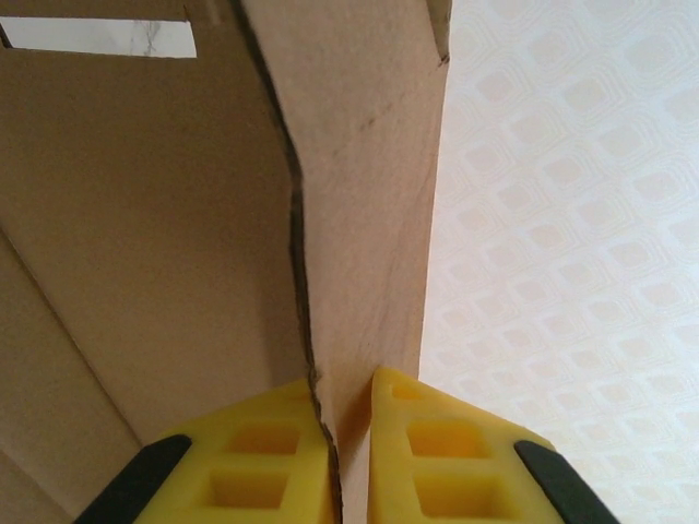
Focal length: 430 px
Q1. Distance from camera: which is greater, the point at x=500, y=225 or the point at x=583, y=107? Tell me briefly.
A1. It would be the point at x=500, y=225.

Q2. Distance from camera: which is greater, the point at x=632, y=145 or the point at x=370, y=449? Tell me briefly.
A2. It would be the point at x=632, y=145.

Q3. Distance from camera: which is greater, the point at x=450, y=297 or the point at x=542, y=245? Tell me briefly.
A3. It would be the point at x=450, y=297.

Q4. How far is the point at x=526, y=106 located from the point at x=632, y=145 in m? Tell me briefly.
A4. Estimated: 0.089 m.

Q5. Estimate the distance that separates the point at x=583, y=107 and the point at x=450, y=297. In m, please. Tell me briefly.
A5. Roughly 0.233 m.

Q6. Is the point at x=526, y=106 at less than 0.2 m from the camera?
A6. No.

